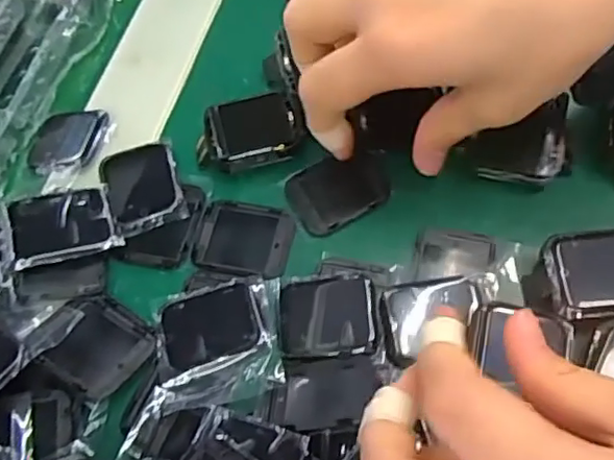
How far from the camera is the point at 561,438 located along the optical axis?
132 mm

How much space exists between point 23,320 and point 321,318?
0.11 m

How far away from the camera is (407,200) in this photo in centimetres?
26.5

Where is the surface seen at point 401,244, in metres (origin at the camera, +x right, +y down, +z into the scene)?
(0.041, 0.006, 0.262)

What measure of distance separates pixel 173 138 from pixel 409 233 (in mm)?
116

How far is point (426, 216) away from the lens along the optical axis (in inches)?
10.45

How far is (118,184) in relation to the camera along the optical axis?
27.9 cm

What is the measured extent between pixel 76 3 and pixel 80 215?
4.80 inches

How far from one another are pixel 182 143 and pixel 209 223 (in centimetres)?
4.3

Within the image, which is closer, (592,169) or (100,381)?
(100,381)

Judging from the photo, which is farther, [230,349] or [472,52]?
[230,349]

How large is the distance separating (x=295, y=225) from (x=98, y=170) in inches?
3.62

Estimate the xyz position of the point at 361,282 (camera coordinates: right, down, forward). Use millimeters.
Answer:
(22, 21, 241)

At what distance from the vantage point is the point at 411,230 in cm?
26.3

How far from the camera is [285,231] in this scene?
0.26 metres

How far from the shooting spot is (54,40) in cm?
31.8

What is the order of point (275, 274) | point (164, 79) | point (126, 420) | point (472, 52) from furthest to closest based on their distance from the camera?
point (164, 79) → point (275, 274) → point (126, 420) → point (472, 52)

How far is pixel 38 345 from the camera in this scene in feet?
0.76

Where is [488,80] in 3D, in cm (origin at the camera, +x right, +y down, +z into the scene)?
(6.0, -5.0, 20.1)

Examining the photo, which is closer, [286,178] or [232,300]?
[232,300]

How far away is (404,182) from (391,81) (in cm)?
6.4

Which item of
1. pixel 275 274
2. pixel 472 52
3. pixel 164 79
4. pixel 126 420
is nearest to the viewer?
pixel 472 52

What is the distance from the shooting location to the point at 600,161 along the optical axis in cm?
26.1
